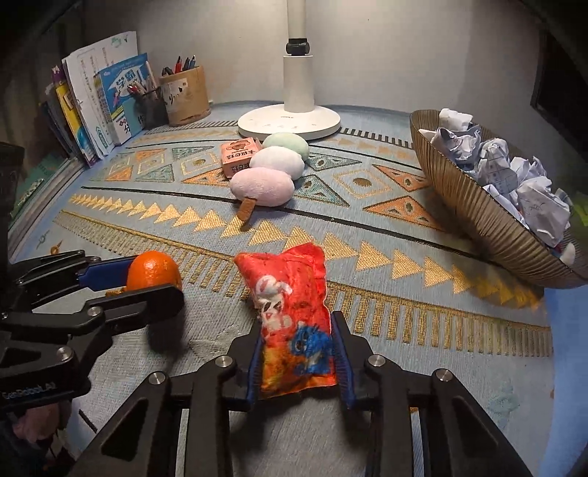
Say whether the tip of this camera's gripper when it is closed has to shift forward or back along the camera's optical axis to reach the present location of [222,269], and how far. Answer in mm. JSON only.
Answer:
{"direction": "forward", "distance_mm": 28}

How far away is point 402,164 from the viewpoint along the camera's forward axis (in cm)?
24.5

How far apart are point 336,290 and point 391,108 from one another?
0.37 meters

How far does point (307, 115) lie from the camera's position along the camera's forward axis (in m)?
0.30

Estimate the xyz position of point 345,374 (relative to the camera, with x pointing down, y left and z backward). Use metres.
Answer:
(0.043, -0.019, -0.077)

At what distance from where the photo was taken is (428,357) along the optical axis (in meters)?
0.12

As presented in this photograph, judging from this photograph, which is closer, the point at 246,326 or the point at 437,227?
the point at 246,326

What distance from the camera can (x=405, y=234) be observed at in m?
0.17

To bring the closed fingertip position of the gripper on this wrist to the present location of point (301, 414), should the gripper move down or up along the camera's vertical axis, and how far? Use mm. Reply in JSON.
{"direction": "down", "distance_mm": 46}

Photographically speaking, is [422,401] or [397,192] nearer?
[422,401]

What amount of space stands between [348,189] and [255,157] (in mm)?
94

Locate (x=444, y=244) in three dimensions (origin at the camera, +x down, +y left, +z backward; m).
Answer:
(-0.013, -0.128, -0.167)

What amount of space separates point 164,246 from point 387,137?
0.33 m

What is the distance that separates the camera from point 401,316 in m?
0.13

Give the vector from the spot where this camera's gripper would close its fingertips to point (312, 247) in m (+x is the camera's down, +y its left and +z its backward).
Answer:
(-0.045, -0.009, -0.014)

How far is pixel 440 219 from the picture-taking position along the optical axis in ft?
0.61

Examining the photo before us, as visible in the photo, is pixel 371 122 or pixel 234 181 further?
pixel 371 122

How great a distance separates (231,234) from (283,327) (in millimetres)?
103

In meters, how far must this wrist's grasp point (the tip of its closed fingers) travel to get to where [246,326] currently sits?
0.03

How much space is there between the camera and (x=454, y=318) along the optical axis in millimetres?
128

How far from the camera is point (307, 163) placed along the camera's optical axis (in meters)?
0.24

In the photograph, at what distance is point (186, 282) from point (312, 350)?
10.3 centimetres

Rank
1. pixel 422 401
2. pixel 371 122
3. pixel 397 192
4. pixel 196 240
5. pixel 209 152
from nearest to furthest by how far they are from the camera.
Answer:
pixel 422 401 → pixel 196 240 → pixel 397 192 → pixel 209 152 → pixel 371 122

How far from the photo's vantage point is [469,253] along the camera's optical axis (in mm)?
161

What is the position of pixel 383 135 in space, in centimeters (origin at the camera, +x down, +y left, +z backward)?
(-19.5, -13.5, -29.7)

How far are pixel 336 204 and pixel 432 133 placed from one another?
115 millimetres

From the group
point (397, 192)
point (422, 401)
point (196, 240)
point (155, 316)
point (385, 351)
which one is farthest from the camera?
point (397, 192)
